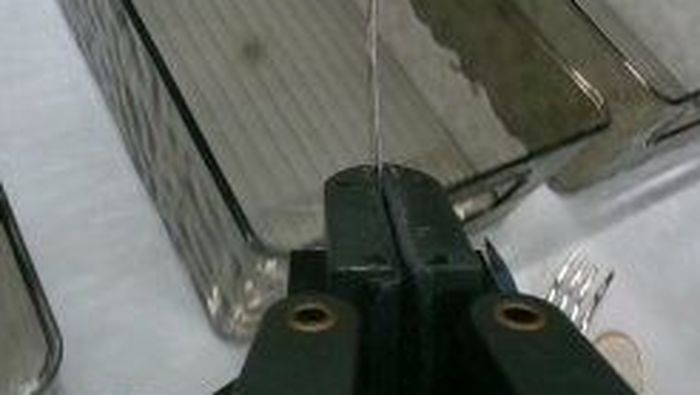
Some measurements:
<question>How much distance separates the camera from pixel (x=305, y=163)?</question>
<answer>27.5 cm.</answer>
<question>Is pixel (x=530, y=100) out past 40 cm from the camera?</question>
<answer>No.</answer>
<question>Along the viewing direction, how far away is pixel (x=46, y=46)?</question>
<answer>26.8 cm.</answer>
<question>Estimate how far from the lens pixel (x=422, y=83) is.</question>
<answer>31.8 cm.</answer>
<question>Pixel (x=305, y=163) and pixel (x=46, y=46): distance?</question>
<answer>12.7 cm.</answer>
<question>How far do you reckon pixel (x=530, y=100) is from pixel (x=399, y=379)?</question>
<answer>20.5 cm.</answer>
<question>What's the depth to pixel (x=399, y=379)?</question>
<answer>8.2 cm.</answer>
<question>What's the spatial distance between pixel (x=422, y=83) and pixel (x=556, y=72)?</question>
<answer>8.4 cm.</answer>
